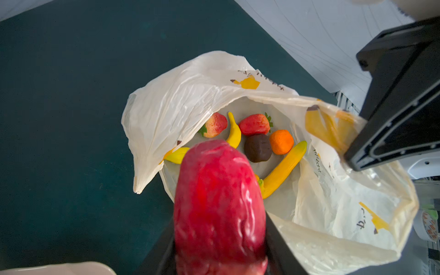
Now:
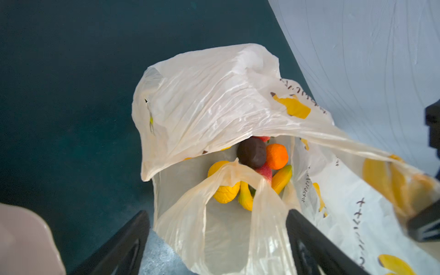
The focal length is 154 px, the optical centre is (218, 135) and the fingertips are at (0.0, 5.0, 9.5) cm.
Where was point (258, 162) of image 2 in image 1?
[265, 156]
